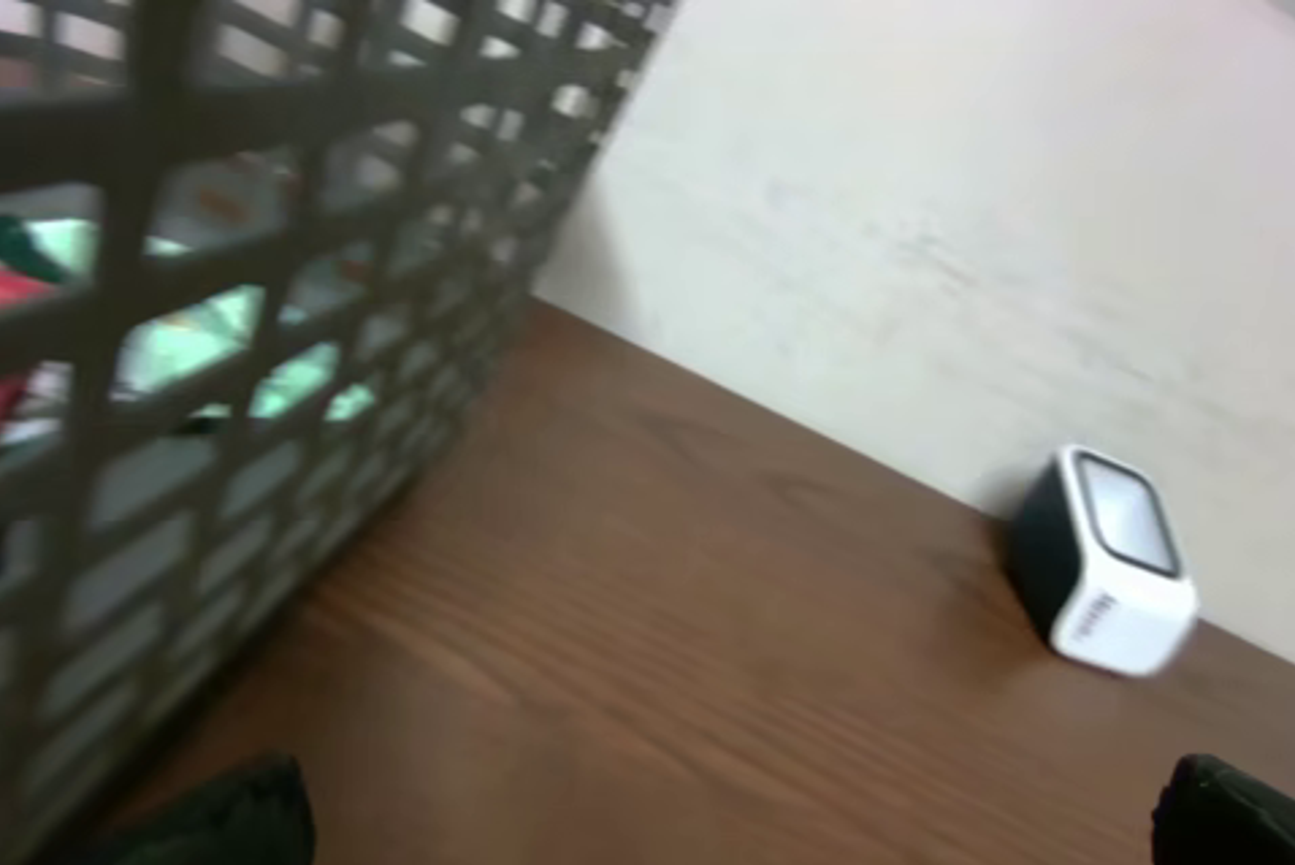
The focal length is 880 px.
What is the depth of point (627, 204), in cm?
56.8
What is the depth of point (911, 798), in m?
0.367
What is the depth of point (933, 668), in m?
0.454
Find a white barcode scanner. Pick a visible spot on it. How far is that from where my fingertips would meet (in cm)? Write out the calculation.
Where the fingertips would meet: pixel (718, 801), depth ≈ 9.5 cm
White barcode scanner: pixel (1090, 551), depth ≈ 50.4 cm
Forward = object depth − fingertip depth = 50.4 − 9.5 = 40.9 cm
Right of the fingertips ≈ 20.9 cm
Down from the fingertips ≈ 0.2 cm
Distance = √(forward² + right² + down²) = √(40.9² + 20.9² + 0.2²) = 45.9 cm
